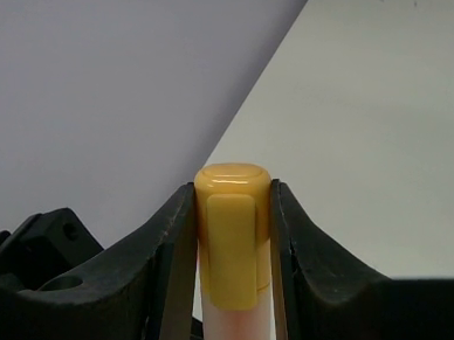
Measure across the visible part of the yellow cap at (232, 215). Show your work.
Real size ~ 4.7 cm
Edges: (232, 164), (232, 309)
Size in pixels = 309 - 164 = 145 px
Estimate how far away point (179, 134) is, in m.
0.63
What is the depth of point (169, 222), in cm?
11.0
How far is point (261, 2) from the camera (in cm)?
63.8
